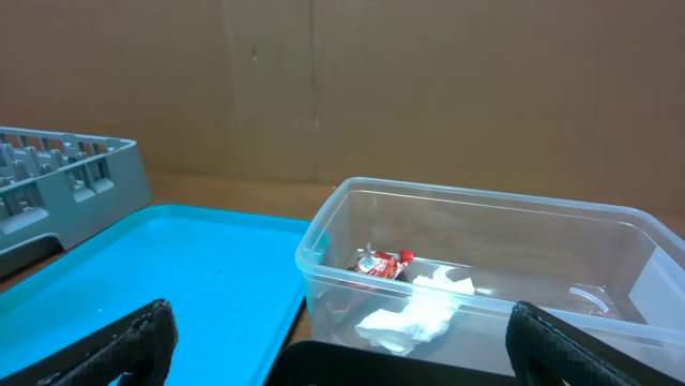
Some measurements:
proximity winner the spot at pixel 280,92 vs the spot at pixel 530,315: the spot at pixel 530,315
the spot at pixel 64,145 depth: 59.3 cm
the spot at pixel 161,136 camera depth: 67.5 cm
